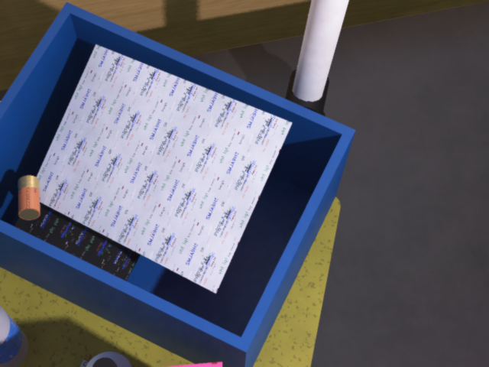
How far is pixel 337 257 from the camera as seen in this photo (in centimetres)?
130.8

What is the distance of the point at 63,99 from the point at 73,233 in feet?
0.68

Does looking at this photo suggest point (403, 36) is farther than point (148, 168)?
Yes

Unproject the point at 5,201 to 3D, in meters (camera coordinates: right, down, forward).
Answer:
(-0.318, 0.024, 1.258)

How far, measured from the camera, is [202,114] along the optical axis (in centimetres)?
111.1

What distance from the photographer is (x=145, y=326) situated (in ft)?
3.85

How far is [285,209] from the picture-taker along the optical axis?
1327 mm

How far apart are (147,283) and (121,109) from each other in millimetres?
258

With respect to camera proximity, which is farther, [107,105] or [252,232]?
[252,232]

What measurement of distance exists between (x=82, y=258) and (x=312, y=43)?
0.39 meters

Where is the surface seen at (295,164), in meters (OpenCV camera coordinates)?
(0.069, -0.025, 1.276)

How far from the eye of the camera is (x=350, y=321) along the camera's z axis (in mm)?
1274

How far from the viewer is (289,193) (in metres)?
1.34

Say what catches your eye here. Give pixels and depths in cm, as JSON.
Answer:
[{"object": "battery", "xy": [29, 197], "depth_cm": 115.3}]

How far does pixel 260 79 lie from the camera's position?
1.41 metres

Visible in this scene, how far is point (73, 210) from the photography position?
45.72 inches

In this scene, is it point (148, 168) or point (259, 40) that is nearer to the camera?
point (148, 168)

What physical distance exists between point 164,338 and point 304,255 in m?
0.22
